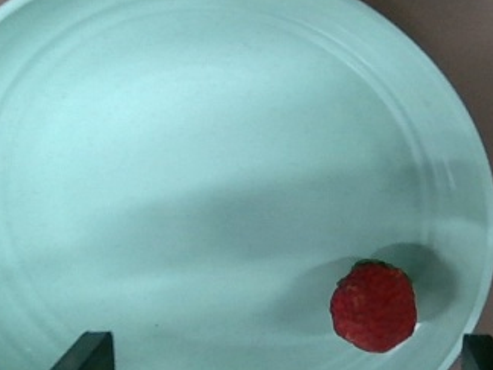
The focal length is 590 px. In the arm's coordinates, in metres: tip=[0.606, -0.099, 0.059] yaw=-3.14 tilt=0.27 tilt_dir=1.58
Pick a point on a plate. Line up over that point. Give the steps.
Plate: pixel (171, 148)
Going straight down, the gripper lands at: (299, 232)
Offset right in the image ≈ -0.044 m
Offset up in the image ≈ 0.034 m
Image right, in the arm's axes = (cos(yaw), sin(yaw)) = (cos(-3.14), sin(-3.14)) = (-1.000, -0.002)
Image up, in the arm's axes = (-sin(yaw), cos(yaw)) = (0.002, -1.000)
Move = offset right × image right + offset up × image up = -0.044 × (-1.000, -0.002) + 0.034 × (0.002, -1.000) = (0.044, -0.034) m
Target = tip + move = (0.606, -0.099) + (0.044, -0.034) = (0.650, -0.133) m
Distance to move = √(0.044² + (-0.034)²) = 0.056 m
Already lined up (within 0.02 m)? 0.056 ≥ 0.02, so no
